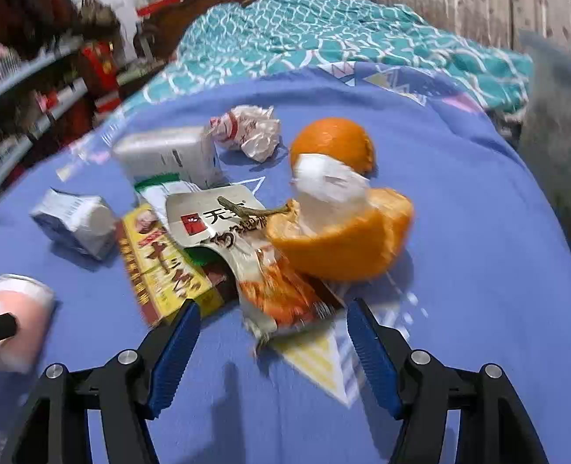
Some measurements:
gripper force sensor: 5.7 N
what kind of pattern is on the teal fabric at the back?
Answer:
white wavy, scale-like shapes
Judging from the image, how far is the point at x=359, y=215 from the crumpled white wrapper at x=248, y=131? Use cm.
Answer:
17.7cm
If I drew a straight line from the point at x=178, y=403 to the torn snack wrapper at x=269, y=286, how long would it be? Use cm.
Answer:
9.1cm
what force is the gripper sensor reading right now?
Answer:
5.7 N
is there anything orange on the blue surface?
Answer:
yes, there are orange peel-like pieces on it.
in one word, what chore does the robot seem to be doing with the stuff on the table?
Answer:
sorting
